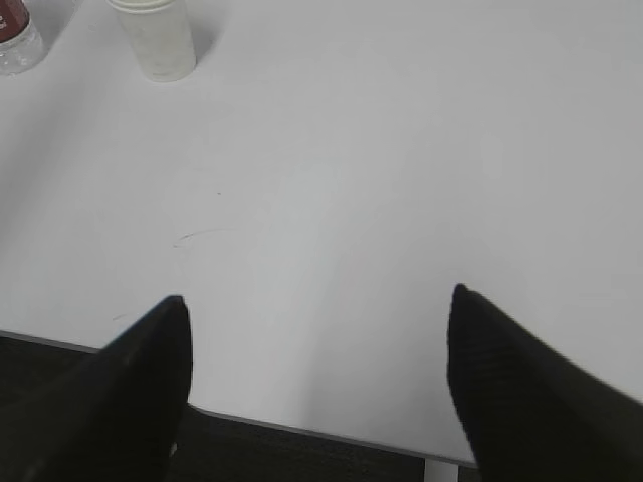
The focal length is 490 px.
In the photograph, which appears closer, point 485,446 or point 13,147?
point 485,446

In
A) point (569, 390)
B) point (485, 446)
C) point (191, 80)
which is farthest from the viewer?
point (191, 80)

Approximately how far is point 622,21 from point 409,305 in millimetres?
408

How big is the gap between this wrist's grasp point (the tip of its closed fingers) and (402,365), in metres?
0.225

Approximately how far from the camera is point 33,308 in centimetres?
35.1

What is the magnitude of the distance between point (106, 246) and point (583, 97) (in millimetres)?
436

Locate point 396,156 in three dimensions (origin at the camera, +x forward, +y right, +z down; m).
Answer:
(0.426, 0.063, -0.058)

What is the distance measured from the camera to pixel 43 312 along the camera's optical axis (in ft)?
1.144

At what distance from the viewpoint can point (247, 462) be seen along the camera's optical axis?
0.934 m

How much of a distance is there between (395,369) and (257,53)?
0.336 meters

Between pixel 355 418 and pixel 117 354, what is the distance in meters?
0.249

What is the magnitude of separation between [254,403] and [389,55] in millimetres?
352

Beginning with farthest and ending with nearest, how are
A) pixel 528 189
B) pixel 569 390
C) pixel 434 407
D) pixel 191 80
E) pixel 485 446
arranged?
pixel 191 80
pixel 528 189
pixel 434 407
pixel 485 446
pixel 569 390

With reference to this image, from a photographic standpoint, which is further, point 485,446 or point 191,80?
point 191,80

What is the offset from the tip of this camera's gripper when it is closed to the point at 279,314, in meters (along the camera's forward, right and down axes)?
(0.227, -0.030, 0.040)

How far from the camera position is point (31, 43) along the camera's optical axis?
469 millimetres

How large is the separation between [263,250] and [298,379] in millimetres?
101

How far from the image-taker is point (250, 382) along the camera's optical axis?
323 millimetres

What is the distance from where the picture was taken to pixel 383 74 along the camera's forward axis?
48.1cm

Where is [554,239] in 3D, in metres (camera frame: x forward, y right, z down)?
(0.380, 0.177, 0.013)

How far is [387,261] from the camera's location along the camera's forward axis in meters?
0.371

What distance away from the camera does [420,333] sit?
0.340 meters

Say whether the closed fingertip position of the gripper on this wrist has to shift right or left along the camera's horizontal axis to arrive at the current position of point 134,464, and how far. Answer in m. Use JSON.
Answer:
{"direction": "left", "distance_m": 0.032}

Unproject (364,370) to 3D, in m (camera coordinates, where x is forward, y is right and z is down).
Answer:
(0.327, 0.027, 0.098)

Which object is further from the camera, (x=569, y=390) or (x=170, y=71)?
(x=170, y=71)

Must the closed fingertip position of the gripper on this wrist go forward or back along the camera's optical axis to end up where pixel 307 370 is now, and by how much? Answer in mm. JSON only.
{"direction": "forward", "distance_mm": 206}

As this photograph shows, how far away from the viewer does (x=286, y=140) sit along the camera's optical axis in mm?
436
